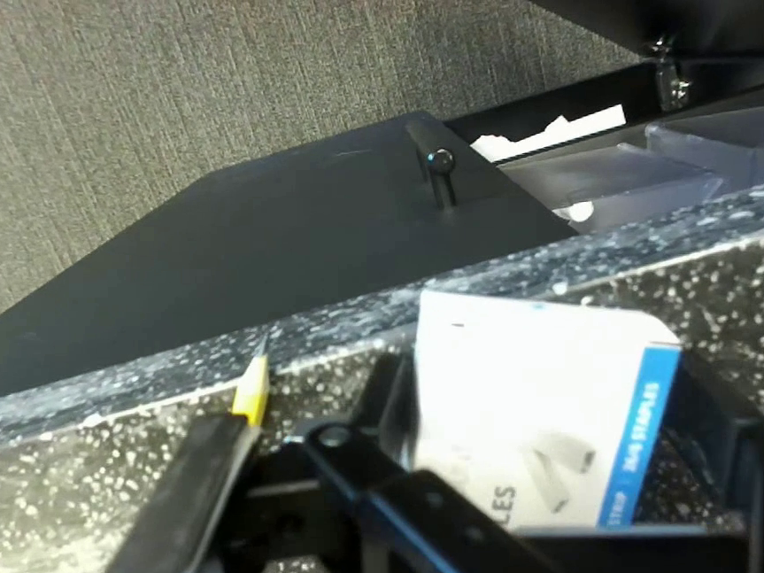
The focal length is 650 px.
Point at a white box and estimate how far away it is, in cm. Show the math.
Pixel: (526, 393)
Edge pixels: (418, 404), (659, 427)
Apparent span = √((659 − 418)² + (427 − 404)²) = 242 px
Physical span ≈ 5.7 cm
Distance from the camera = focal length × physical span / apparent span = 650 × 5.7 / 242 = 15.3 cm
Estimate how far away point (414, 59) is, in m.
0.957
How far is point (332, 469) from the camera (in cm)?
11.2
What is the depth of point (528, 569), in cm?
7.7
